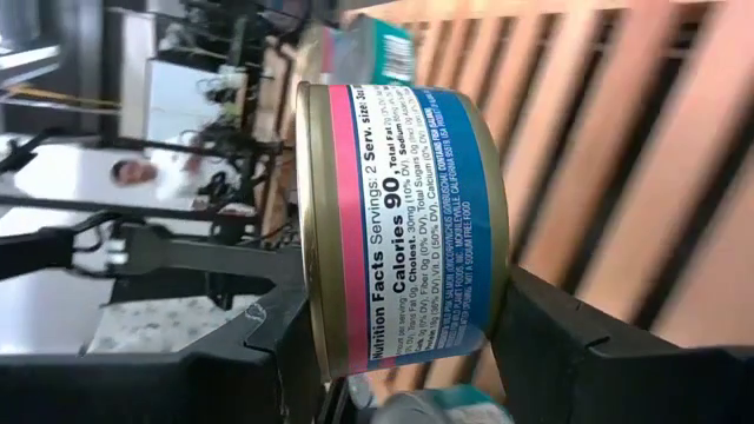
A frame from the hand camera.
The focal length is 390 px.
depth reading for the can seen at column 404, row 212 (cm): 7.7
the can seen at column 404, row 212 width, estimated (cm): 4.4
the can seen at column 404, row 212 longest dimension (cm): 6.6
